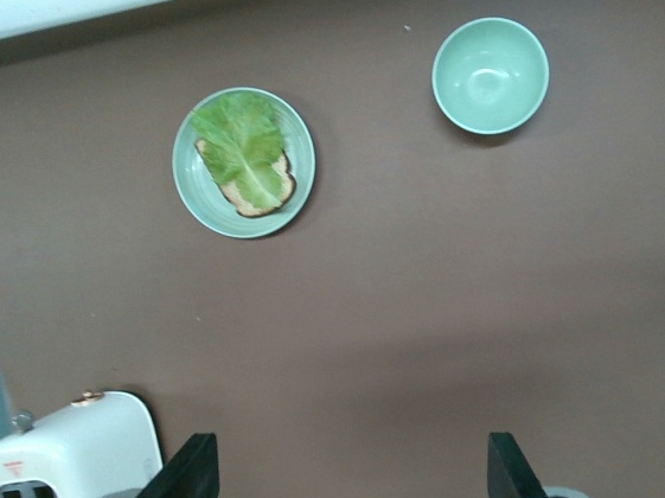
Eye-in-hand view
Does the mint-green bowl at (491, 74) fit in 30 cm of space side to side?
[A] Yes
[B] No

[A]

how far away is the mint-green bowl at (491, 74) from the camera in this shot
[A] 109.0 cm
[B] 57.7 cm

[B]

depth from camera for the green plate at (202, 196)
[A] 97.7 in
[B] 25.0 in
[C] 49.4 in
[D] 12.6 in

[B]

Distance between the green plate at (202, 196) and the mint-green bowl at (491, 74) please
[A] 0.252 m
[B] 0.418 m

[B]

